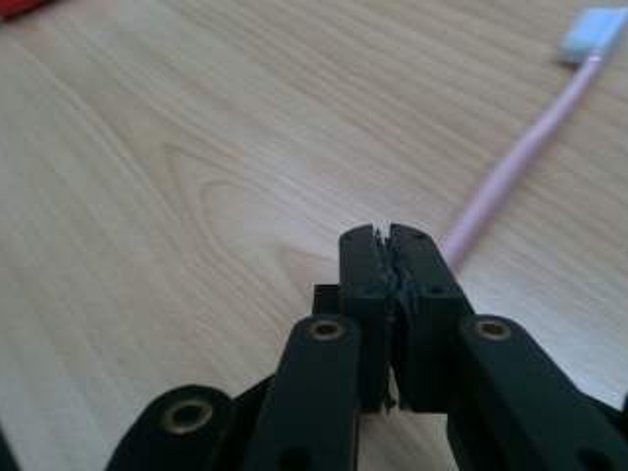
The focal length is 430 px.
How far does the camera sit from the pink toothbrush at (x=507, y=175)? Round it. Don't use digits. Fourteen centimetres
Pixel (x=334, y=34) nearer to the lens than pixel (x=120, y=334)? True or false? False
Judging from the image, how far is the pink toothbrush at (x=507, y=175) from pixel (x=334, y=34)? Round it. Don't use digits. Ten centimetres
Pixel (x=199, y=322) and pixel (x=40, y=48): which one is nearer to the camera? Pixel (x=199, y=322)
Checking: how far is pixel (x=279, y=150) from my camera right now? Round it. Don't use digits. Seventeen centimetres
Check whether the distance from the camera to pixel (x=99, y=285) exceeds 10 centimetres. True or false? True
